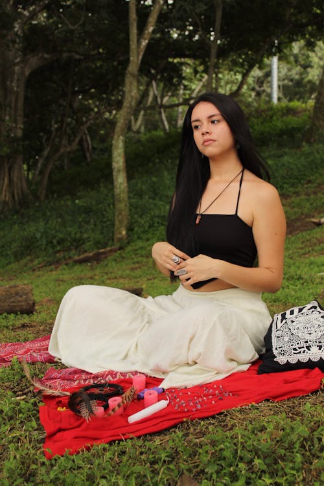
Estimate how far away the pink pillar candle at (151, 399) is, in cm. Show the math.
Edges: (150, 389), (150, 406)
Physical size ≈ 9.7 cm
Apparent size = 406 − 389 = 17 px
Focal length ≈ 590 px
Distance = focal length × physical size ÷ apparent size = 590 × 9.7 ÷ 17 = 336.6 cm
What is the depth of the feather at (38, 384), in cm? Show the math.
Edges: (21, 362), (69, 396)
Physical size ≈ 36.7 cm
Apparent size = √((69 − 21)² + (396 − 362)²) = 59 px
Distance = focal length × physical size ÷ apparent size = 590 × 36.7 ÷ 59 = 367.0 cm
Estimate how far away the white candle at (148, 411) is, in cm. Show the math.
Edges: (127, 421), (169, 401)
Physical size ≈ 25.8 cm
Apparent size = √((169 − 127)² + (421 − 401)²) = 47 px
Distance = focal length × physical size ÷ apparent size = 590 × 25.8 ÷ 47 = 323.9 cm
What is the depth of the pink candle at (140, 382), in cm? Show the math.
Edges: (138, 373), (138, 392)
Physical size ≈ 11.8 cm
Apparent size = 392 − 373 = 19 px
Distance = focal length × physical size ÷ apparent size = 590 × 11.8 ÷ 19 = 366.4 cm
